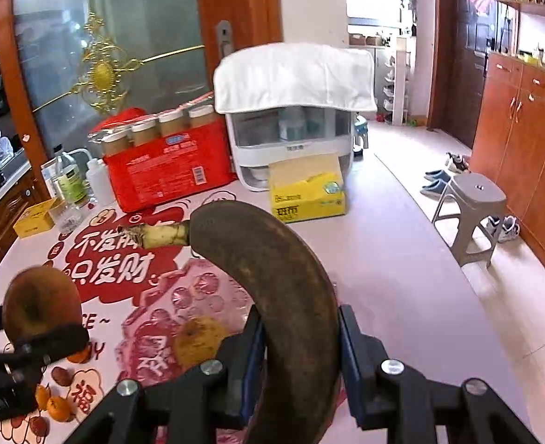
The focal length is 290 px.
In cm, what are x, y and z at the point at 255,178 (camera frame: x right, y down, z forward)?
(-3.7, -9.1, 59.6)

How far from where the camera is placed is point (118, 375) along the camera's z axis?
1.022ft

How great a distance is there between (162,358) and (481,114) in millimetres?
2212

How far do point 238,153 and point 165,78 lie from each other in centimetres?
33.3

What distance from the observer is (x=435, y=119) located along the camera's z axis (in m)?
2.647

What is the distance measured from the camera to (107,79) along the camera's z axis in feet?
1.971

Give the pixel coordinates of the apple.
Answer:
(42, 302)

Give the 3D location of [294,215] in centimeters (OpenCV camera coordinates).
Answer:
(3.9, -1.2, 50.3)

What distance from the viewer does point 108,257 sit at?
1.670ft

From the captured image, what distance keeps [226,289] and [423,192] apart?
70.47 inches

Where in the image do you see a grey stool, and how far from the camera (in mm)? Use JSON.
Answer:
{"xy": [472, 207], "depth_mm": 1025}

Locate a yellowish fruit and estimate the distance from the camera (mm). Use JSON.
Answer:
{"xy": [197, 339], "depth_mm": 285}

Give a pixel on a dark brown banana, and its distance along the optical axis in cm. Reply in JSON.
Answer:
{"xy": [281, 309], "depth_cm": 10.2}

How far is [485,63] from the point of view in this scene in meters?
1.725

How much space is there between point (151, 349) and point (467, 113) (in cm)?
307.6

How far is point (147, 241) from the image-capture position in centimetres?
13.5

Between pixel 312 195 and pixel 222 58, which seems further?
pixel 222 58

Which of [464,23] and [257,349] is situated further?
[464,23]

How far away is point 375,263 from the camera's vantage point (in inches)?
16.44

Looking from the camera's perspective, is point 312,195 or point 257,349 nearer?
point 257,349

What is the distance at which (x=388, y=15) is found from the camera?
231.9 cm
